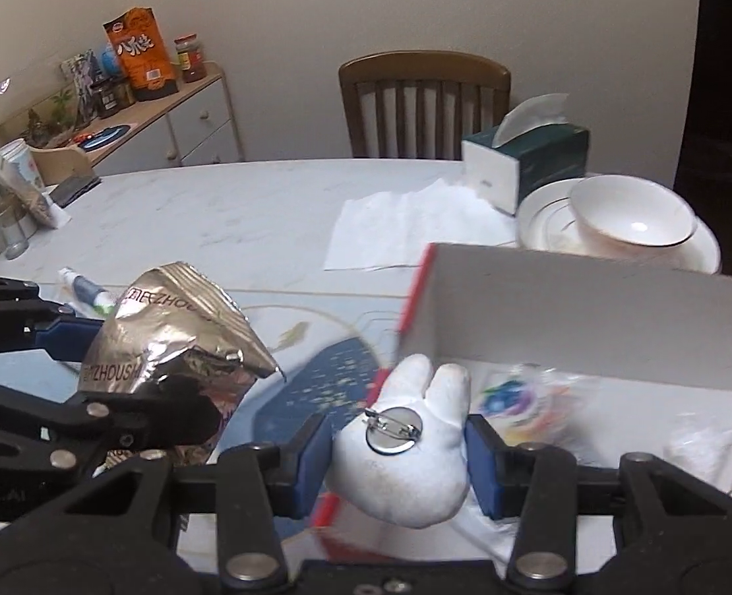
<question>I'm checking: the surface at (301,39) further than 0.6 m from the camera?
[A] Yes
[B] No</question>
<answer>[A] Yes</answer>
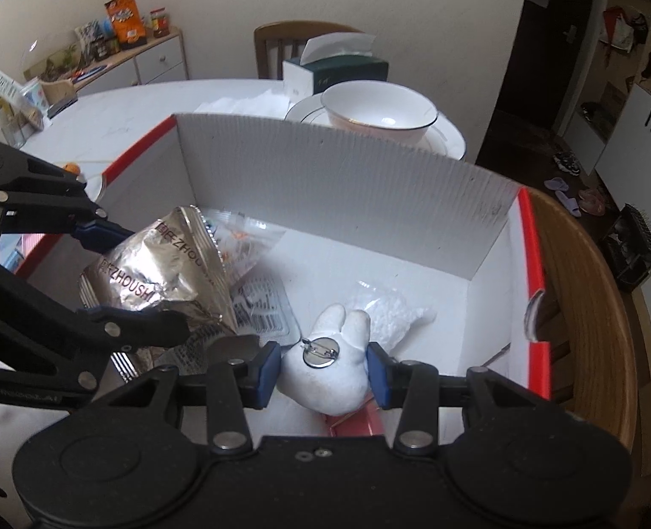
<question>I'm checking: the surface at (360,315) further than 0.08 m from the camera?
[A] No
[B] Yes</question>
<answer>[B] Yes</answer>
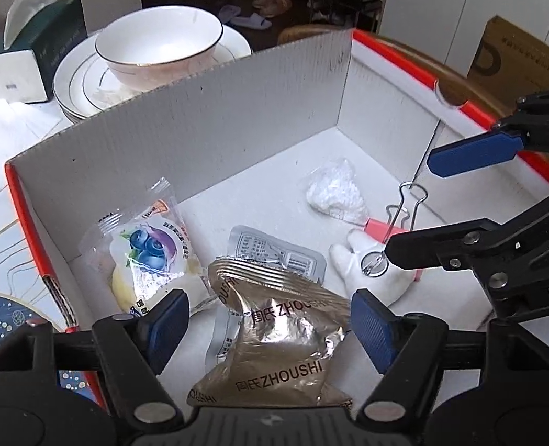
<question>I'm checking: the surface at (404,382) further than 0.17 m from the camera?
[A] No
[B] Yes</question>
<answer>[A] No</answer>
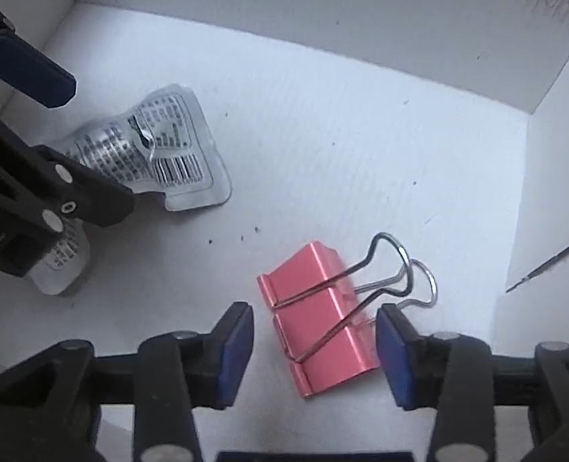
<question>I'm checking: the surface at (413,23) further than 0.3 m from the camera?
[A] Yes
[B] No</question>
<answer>[B] No</answer>
